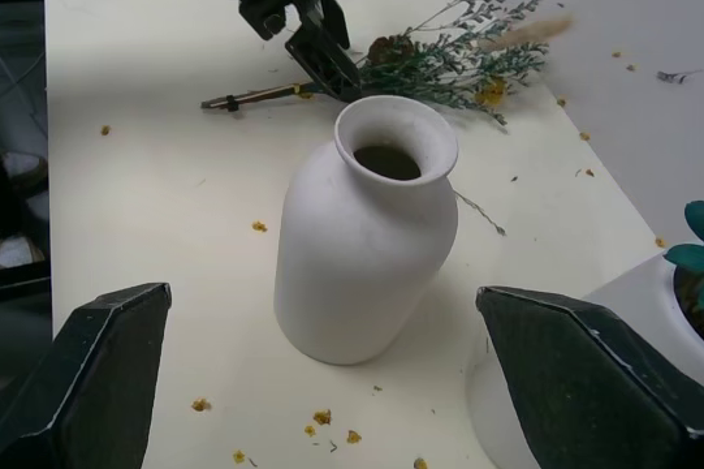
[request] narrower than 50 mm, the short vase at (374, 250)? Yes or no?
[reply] No.
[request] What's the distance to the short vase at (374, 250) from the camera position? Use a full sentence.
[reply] The distance from the camera to the short vase at (374, 250) is 199 mm.
